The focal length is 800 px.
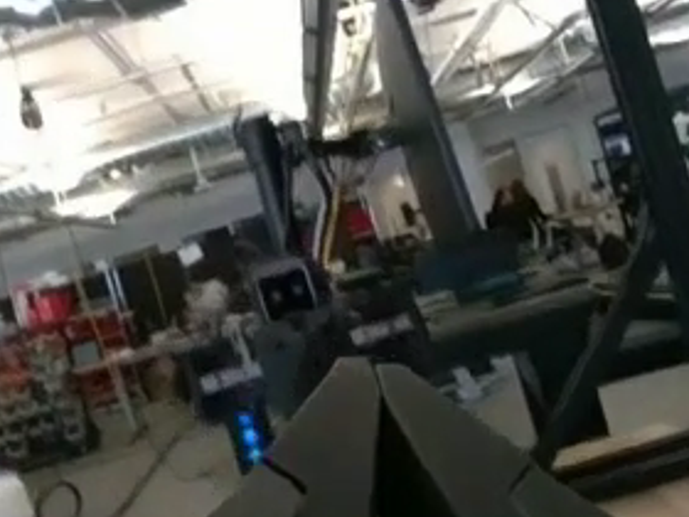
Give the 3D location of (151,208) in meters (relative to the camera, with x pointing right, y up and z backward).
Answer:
(-1.155, 0.301, -4.696)

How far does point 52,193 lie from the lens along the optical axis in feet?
15.10

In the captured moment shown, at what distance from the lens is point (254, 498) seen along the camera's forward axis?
68 mm

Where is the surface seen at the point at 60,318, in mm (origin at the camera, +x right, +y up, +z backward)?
(-1634, -345, -4488)

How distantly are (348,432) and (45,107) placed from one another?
192.65 inches

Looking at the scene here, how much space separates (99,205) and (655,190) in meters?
4.29

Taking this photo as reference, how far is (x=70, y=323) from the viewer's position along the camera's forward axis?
176.88 inches

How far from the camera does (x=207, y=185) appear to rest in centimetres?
475.7

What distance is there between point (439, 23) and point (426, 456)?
181.74 inches

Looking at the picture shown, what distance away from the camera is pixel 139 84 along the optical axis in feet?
15.26

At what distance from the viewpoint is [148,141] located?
4.70 meters

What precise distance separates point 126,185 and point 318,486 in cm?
480.7

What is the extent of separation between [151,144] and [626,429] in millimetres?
4321

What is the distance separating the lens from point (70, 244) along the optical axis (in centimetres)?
461.6

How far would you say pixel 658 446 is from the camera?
65.2 centimetres

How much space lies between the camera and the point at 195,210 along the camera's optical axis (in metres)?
4.73

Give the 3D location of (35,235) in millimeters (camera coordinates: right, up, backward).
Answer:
(-1820, 138, -4592)
